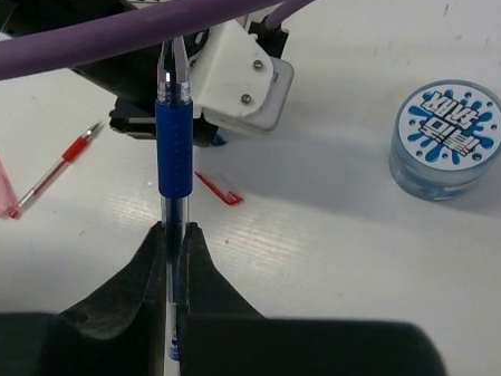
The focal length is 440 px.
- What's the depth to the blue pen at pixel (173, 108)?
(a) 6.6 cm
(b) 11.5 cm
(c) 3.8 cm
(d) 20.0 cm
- (b) 11.5 cm
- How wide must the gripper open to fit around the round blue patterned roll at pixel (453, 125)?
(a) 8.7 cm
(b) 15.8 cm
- (a) 8.7 cm
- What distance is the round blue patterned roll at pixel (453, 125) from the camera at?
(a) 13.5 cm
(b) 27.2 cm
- (b) 27.2 cm
